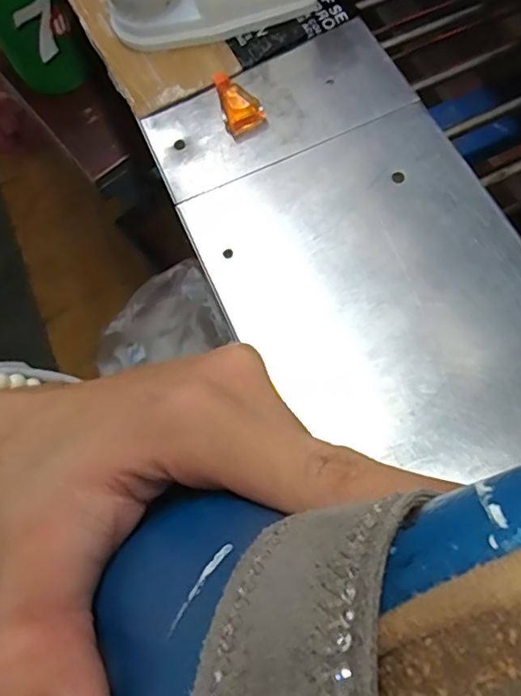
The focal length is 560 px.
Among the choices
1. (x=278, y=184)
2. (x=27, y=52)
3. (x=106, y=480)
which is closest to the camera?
(x=106, y=480)

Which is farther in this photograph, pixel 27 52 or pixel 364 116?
pixel 27 52

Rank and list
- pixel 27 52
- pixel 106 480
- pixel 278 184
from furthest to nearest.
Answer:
1. pixel 27 52
2. pixel 278 184
3. pixel 106 480

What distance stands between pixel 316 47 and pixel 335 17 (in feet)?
0.12

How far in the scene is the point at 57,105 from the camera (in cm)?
77.9

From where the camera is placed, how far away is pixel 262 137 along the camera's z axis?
0.48m

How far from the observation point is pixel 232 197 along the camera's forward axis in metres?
0.47

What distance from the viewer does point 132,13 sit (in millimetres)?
483

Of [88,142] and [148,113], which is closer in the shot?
[148,113]

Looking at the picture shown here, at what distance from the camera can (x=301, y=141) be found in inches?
18.74

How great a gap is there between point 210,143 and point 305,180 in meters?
0.09

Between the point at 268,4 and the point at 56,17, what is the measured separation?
337 mm

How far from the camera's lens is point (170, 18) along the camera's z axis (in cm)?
48.8

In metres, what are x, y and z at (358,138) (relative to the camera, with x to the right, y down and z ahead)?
(0.086, -0.183, 0.468)

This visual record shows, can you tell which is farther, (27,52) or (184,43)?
(27,52)

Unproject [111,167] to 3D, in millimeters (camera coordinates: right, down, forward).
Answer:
(-203, -249, 757)

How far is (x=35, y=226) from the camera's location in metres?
1.44

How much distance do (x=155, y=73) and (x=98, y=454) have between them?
0.47 m

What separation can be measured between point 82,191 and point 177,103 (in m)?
1.00

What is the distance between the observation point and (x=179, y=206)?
47.2 centimetres

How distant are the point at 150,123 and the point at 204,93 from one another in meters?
0.06

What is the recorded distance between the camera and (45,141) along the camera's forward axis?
1.44 m

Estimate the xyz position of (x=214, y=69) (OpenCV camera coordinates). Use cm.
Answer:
(-4.3, -26.3, 50.4)
